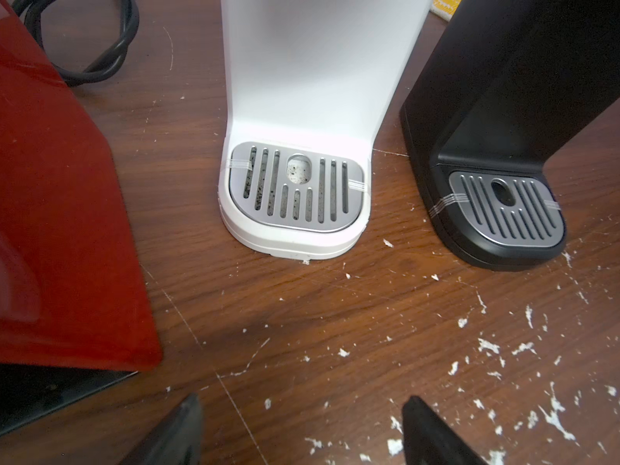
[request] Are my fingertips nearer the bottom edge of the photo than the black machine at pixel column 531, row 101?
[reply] Yes.
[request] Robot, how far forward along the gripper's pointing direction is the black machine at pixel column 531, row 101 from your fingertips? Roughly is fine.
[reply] 15cm.
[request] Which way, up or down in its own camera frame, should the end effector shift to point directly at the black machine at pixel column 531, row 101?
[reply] Up.
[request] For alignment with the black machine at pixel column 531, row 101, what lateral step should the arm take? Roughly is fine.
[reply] Right by 17cm.
